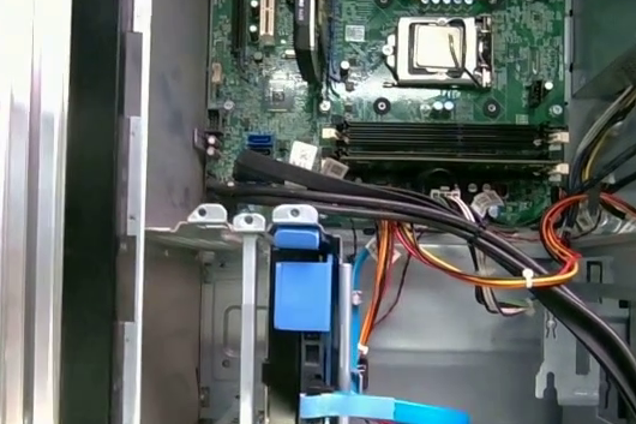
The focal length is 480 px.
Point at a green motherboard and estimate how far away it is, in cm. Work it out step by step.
Pixel: (261, 96)
Endpoints: (209, 77), (565, 77)
Apparent span = 565 - 209 = 356 px
Real span: about 24.4 cm
Distance = focal length * real span / apparent span = 480 * 24.4 / 356 = 32.9 cm
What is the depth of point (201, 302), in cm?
33.4
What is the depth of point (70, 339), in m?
0.167
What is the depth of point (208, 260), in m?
0.336
